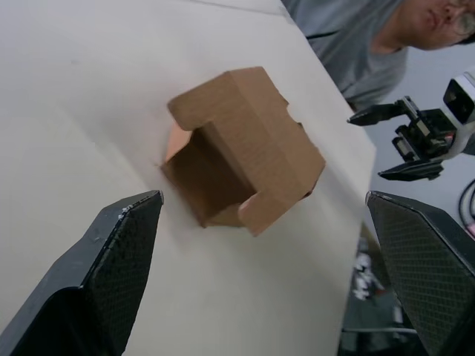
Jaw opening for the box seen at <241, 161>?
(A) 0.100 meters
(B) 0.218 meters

A

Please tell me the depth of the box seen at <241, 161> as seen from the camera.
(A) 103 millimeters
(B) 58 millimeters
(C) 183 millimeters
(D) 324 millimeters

C

